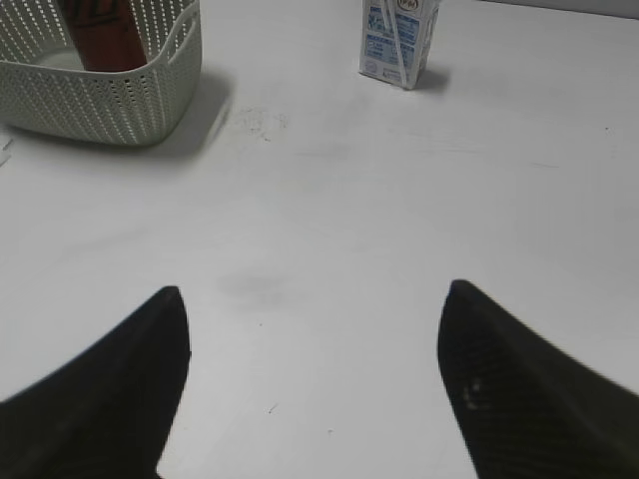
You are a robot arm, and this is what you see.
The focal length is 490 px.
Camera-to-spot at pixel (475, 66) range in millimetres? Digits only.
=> 527
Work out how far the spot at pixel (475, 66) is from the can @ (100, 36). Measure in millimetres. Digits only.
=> 366
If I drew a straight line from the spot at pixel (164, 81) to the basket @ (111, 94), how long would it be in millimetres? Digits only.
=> 40
